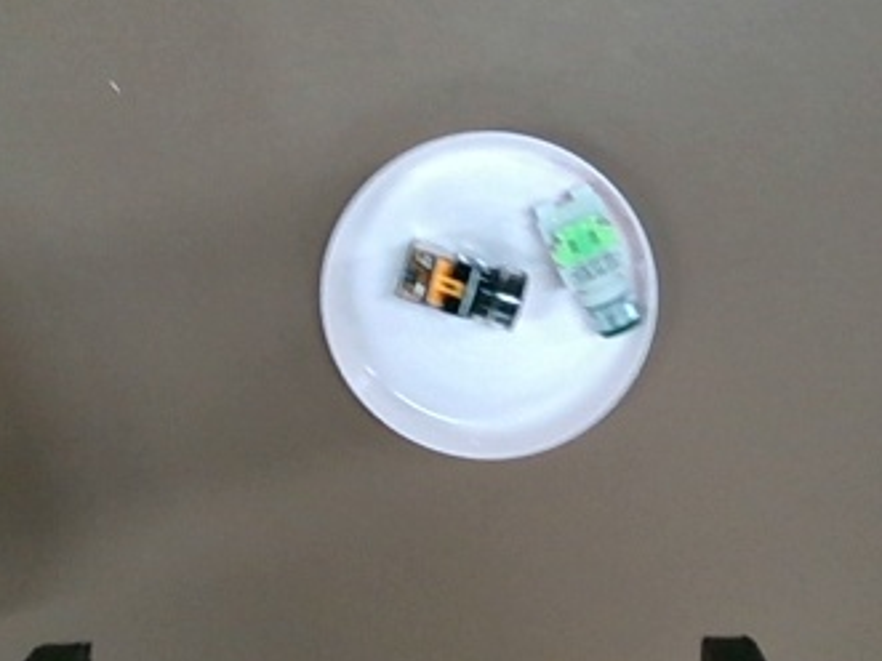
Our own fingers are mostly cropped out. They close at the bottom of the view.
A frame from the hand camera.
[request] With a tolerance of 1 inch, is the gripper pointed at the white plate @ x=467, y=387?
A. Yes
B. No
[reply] B. No
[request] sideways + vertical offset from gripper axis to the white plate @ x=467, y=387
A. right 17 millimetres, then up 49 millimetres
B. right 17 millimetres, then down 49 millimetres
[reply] B. right 17 millimetres, then down 49 millimetres
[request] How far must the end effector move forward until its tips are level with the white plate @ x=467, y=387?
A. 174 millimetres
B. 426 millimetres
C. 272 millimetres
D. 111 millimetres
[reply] B. 426 millimetres
